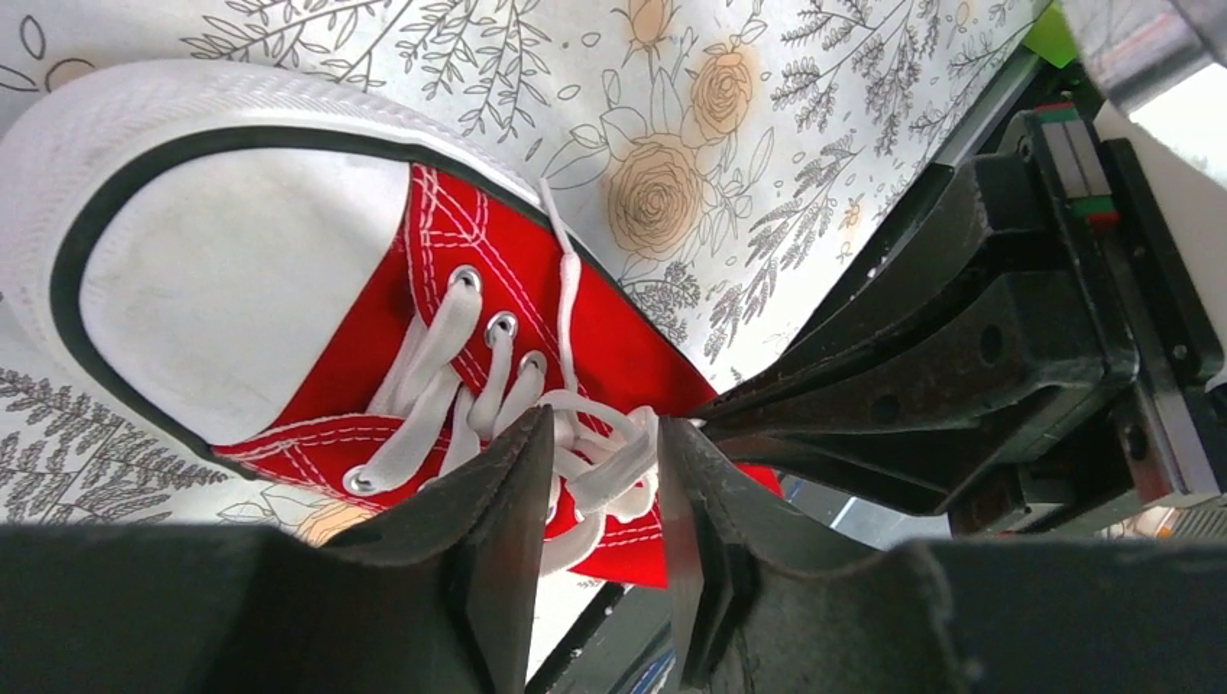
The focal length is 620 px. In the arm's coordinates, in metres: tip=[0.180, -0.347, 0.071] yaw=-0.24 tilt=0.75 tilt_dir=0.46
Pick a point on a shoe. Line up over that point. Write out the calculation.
Shoe: pixel (313, 288)
Spot straight below the gripper: (564, 399)
Error right in the picture ≈ -0.056 m
Error up in the picture ≈ 0.043 m
Picture right, in the arm's axes = (cos(yaw), sin(yaw)) = (cos(-0.24), sin(-0.24)) = (0.971, -0.238)
Picture up, in the arm's axes = (-sin(yaw), cos(yaw)) = (0.238, 0.971)
Move = error right × picture right + error up × picture up = -0.056 × (0.971, -0.238) + 0.043 × (0.238, 0.971) = (-0.044, 0.055) m
Target = tip + move = (0.180, -0.347) + (-0.044, 0.055) = (0.136, -0.292) m
Distance to move = √((-0.044)² + 0.055²) = 0.070 m
Lined up before the move (within 0.02 m)? 0.070 ≥ 0.02, so no
